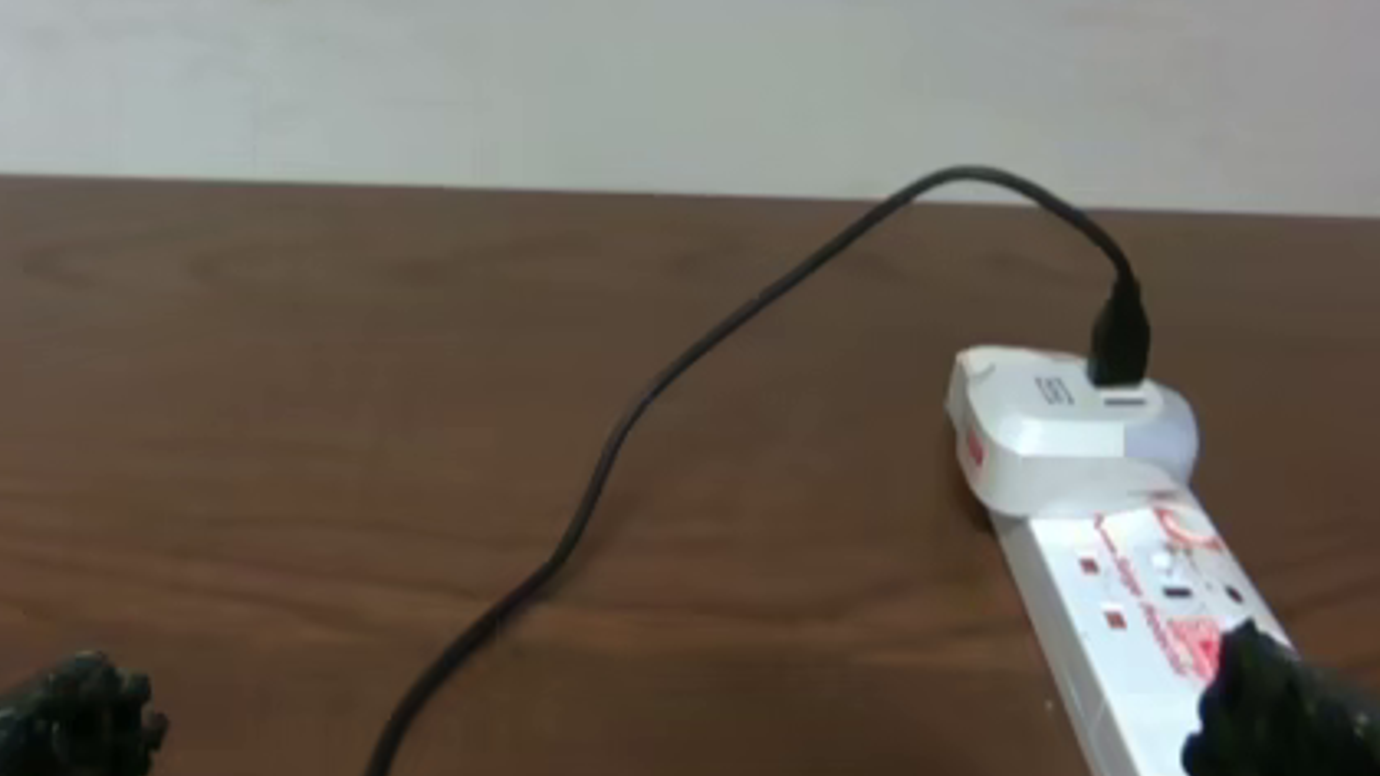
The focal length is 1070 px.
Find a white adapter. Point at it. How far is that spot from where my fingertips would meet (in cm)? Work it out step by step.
Where the fingertips would meet: pixel (641, 751), depth: about 9.5 cm
White adapter: pixel (1072, 448), depth: about 32.6 cm
Ahead = object depth - fingertip depth = 32.6 - 9.5 = 23.1 cm
Right of the fingertips: about 13.2 cm
Down from the fingertips: about -0.8 cm
Straight-line distance = sqrt(ahead^2 + right^2 + down^2) = sqrt(23.1^2 + 13.2^2 + (-0.8)^2) = 26.6 cm
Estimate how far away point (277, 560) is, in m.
0.355
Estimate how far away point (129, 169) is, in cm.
62.3
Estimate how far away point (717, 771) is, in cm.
28.6
